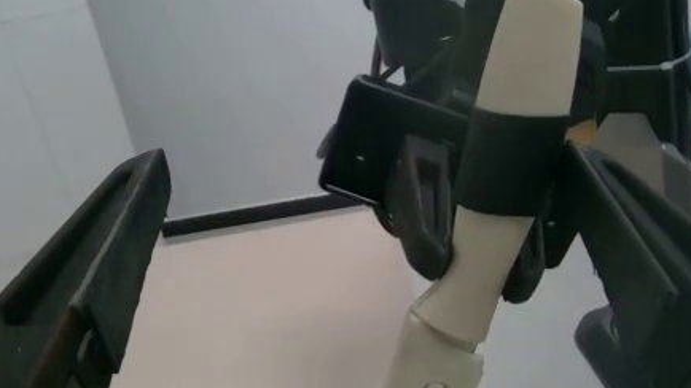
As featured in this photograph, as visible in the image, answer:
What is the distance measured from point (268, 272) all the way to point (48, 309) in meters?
0.733

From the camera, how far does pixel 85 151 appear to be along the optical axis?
3.758ft

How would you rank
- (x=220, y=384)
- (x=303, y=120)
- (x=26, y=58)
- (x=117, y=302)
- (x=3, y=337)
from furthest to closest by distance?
(x=303, y=120) → (x=26, y=58) → (x=220, y=384) → (x=117, y=302) → (x=3, y=337)

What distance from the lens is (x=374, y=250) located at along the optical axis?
827mm

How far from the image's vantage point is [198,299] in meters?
0.758

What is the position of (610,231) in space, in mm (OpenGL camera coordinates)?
(54, -8, -106)

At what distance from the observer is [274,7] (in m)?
1.856

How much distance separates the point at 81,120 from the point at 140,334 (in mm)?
668

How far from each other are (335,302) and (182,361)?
210 mm

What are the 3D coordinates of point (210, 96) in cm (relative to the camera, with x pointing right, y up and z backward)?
(-52.8, 38.2, -201.2)

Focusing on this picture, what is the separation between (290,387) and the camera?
571 millimetres

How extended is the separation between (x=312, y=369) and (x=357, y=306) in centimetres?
12.8

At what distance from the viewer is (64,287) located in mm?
83

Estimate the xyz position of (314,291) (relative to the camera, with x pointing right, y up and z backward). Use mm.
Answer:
(-45, -140, -740)

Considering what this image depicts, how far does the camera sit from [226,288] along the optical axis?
77.8 cm

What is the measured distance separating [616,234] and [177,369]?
1.997ft

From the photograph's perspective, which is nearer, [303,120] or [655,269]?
[655,269]

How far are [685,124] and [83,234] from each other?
0.445 meters

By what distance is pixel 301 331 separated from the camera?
65.8 centimetres

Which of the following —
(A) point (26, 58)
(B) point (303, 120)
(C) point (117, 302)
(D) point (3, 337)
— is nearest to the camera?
(D) point (3, 337)

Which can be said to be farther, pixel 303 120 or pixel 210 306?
pixel 303 120

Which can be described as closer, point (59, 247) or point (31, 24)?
point (59, 247)

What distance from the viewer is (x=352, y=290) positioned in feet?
2.400
